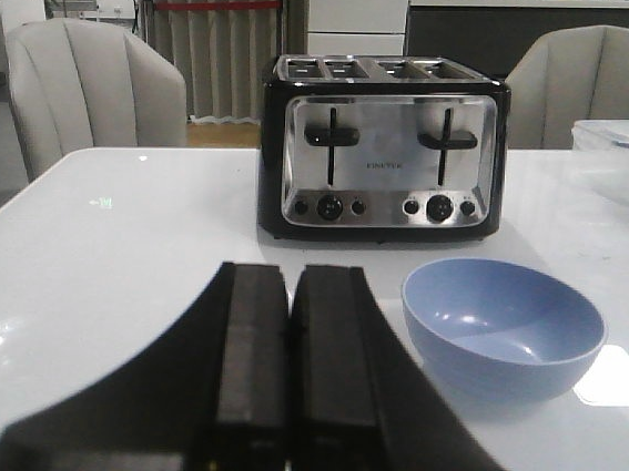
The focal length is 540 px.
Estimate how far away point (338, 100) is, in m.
0.536
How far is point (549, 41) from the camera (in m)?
1.708
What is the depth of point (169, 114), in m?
1.652
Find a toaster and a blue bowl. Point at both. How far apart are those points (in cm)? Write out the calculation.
Toaster: pixel (384, 149), depth ≈ 55.2 cm
Blue bowl: pixel (497, 327), depth ≈ 43.2 cm
Difference across the image ≈ 16.3 cm
Depth difference = 55.2 - 43.2 = 12.0 cm
Total distance = √(difference across the image² + depth difference²) = √(16.3² + 12.0²) = 20.2 cm
